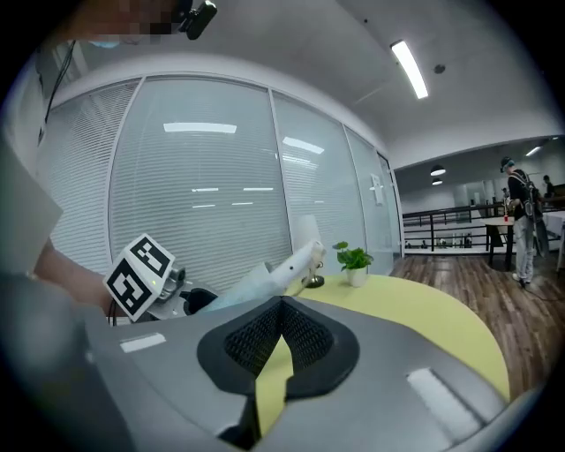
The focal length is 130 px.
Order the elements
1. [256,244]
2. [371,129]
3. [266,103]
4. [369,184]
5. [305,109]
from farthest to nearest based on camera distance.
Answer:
1. [371,129]
2. [369,184]
3. [305,109]
4. [266,103]
5. [256,244]

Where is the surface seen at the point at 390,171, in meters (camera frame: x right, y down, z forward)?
(2.575, -1.328, 2.541)

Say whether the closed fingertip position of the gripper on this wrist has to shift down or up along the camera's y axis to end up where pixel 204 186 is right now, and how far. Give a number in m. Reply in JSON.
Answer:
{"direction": "up", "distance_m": 0.282}

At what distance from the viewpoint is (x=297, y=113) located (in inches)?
42.32

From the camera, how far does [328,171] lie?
1.218m

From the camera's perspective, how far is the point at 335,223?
3.962 feet

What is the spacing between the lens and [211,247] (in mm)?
681

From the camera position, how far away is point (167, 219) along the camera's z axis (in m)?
0.569

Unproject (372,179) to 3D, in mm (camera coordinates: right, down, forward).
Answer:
(1381, -737, 1776)

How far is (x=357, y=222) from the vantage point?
1.428 m

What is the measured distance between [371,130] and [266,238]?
311.4 cm

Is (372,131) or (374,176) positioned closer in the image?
(374,176)

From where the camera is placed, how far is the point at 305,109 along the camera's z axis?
1.143 meters

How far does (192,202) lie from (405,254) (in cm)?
397.8

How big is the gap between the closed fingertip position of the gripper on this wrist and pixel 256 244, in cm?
72.9

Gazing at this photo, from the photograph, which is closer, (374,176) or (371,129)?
(374,176)

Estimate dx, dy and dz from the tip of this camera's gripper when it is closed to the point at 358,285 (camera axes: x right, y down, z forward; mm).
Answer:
(379, 233, 465)

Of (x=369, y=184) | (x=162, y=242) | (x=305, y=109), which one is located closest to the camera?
(x=162, y=242)

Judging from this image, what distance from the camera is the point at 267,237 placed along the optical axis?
856 millimetres

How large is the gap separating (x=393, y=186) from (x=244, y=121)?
3315 mm

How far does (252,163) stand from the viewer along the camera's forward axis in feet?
2.716

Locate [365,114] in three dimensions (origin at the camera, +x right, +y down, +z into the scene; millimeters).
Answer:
(1774, -2438, 2090)

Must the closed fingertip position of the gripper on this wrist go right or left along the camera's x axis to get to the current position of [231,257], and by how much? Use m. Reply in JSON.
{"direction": "left", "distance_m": 0.287}

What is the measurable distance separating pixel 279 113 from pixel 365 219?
1505 mm

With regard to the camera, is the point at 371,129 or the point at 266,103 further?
the point at 371,129

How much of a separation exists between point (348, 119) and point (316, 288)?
2.371m

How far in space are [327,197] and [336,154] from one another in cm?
58.8
